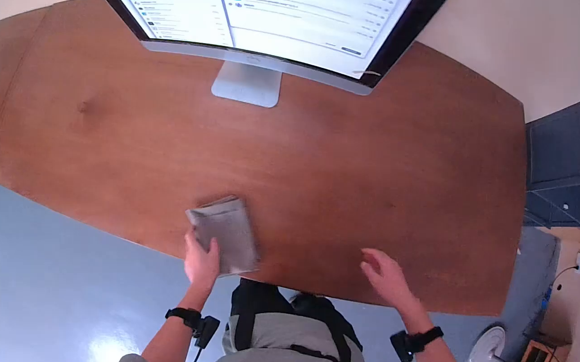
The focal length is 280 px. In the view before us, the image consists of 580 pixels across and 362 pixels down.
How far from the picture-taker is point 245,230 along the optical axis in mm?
600

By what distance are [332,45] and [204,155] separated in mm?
402

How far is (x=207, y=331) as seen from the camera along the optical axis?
45.7cm

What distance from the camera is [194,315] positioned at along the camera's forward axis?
44.1 cm

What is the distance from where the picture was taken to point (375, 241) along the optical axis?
25.56 inches

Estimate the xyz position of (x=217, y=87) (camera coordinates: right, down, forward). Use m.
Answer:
(-0.185, -0.247, 0.677)

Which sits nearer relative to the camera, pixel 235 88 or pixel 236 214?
pixel 236 214

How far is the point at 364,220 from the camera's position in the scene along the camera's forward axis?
65.9 centimetres

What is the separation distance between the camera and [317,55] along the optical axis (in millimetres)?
516

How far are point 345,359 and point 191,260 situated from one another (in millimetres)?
370

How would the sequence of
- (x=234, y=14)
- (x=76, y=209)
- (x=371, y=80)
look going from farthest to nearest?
(x=76, y=209) > (x=371, y=80) > (x=234, y=14)

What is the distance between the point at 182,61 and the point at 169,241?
1.612ft

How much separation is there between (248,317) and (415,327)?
12.66 inches

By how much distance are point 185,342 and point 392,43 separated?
0.628 metres

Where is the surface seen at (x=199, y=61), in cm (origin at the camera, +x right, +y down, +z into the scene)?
(-23.9, -33.3, 68.0)

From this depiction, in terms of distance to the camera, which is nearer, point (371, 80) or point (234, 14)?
point (234, 14)

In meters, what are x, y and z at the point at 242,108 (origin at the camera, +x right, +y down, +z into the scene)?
(-0.118, -0.188, 0.685)

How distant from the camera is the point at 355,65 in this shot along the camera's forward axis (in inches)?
19.93

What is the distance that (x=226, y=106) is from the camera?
681mm

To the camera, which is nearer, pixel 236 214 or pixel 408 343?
pixel 408 343

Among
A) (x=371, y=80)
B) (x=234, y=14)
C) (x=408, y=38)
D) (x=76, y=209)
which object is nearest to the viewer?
(x=408, y=38)

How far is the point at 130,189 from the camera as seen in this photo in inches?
25.42

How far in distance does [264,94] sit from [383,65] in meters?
0.320
